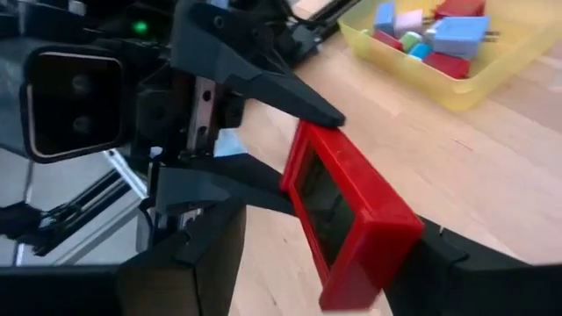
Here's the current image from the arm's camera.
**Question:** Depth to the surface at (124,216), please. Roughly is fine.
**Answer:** 21in

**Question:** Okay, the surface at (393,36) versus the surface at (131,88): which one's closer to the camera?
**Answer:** The surface at (131,88)

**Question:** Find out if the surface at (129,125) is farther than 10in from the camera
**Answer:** No

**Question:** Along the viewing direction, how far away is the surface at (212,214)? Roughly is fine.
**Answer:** 3in

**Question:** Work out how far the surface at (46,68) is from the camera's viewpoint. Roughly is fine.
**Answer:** 4in

